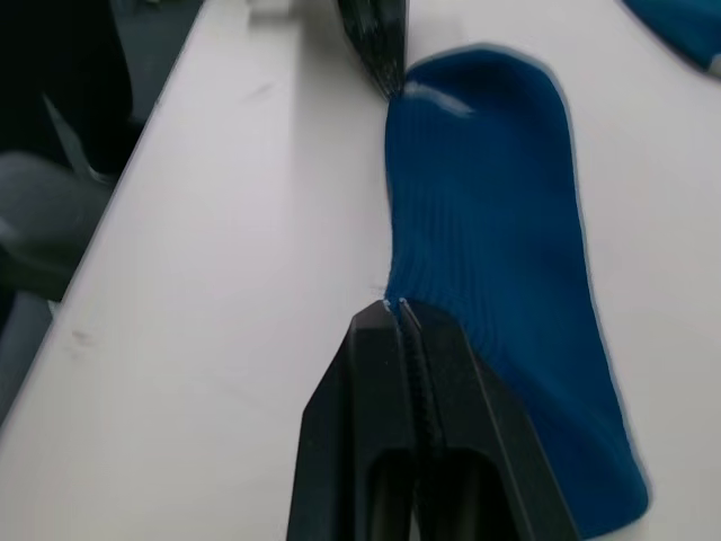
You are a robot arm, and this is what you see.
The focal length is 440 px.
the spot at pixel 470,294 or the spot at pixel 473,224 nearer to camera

spot at pixel 470,294

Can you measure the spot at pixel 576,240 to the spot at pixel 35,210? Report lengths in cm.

31.6

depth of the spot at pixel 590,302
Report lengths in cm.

14.0

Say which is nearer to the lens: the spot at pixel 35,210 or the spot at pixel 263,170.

spot at pixel 263,170

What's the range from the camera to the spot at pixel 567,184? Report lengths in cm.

16.7

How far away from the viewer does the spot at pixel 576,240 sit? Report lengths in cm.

15.2

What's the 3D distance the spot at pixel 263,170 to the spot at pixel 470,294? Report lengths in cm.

9.2

